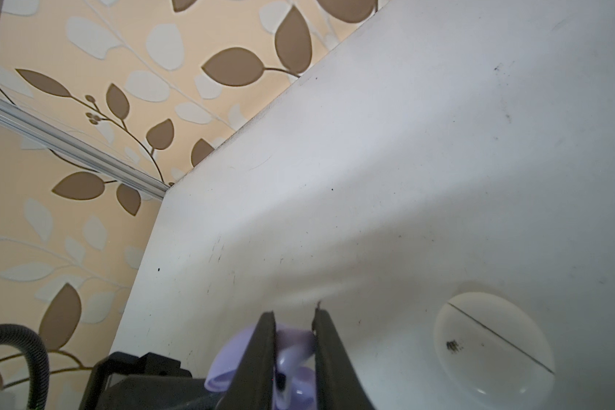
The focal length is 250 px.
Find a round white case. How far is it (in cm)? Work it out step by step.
Pixel: (493, 345)
Edge pixels: (462, 389), (526, 314)
Size in the image = √((526 − 462)² + (389 − 314)²) = 99 px
Real size ≈ 4.7 cm
Distance from the camera = focal length × real size / size in the image = 250 × 4.7 / 99 = 11.9 cm
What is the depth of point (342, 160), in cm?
28.0
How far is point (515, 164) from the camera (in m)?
0.17
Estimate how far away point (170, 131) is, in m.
0.58
